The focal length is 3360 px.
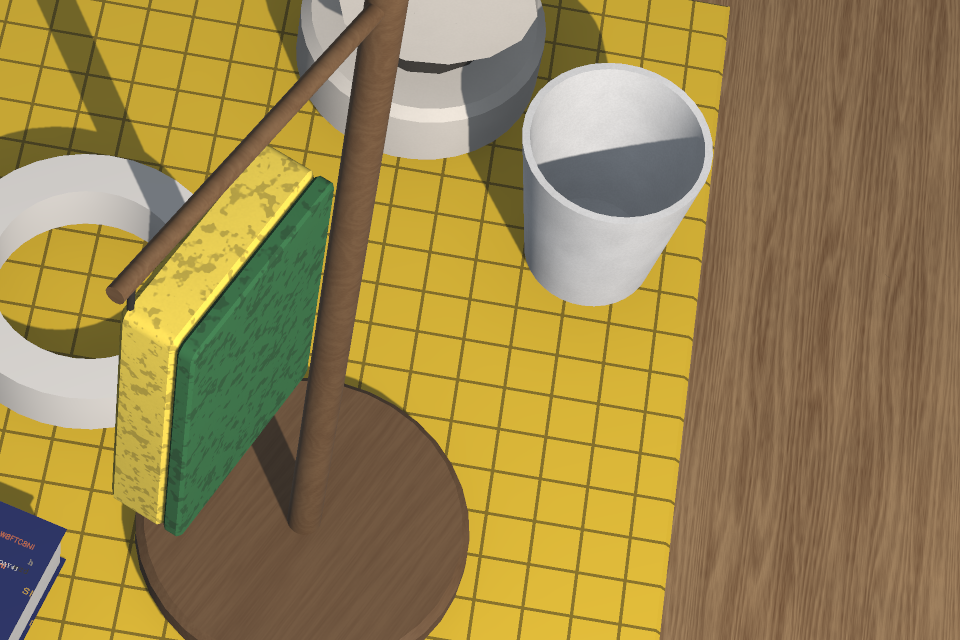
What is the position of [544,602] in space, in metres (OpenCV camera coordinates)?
(0.025, 0.108, 1.277)

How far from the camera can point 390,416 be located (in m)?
1.294

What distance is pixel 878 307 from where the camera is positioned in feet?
8.052

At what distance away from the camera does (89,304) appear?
51.97 inches

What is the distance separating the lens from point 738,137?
251.6 centimetres

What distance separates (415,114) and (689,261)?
0.416 ft

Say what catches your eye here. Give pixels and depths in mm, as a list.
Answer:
- sponge [218,339]: 929 mm

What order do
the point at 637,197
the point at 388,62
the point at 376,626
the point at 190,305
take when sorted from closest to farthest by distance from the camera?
the point at 190,305
the point at 388,62
the point at 376,626
the point at 637,197

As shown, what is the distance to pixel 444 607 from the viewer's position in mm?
1259

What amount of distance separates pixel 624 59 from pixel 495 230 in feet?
0.343

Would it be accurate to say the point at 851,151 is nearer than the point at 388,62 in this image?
No

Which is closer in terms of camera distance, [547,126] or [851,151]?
[547,126]

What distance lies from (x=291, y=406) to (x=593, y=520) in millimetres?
125

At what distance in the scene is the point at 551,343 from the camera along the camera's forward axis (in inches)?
52.59

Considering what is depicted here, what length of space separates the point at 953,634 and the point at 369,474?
112.0 cm

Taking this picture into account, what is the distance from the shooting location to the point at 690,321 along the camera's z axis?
53.10 inches

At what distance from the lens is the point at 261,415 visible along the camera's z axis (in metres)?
1.021

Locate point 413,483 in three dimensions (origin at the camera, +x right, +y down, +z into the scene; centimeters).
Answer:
(-2.5, 6.2, 128.1)
